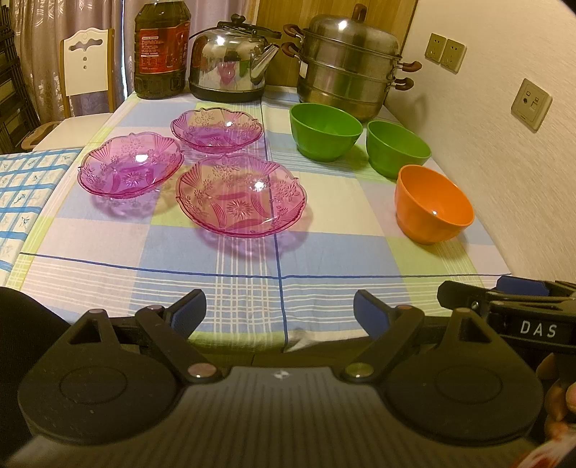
[request] Which one is farther, camera-wise: the spot at x=404, y=253 or the spot at x=109, y=50?
[reply] The spot at x=109, y=50.
[request] Which is nearer to us in this shot, the spot at x=175, y=283 or the spot at x=95, y=167?
[reply] The spot at x=175, y=283.
[request] For the spot at x=469, y=94 and the spot at x=441, y=408, which is farther from the camera?
[reply] The spot at x=469, y=94.
[request] Camera distance of the spot at x=426, y=176?
[reply] 437 millimetres.
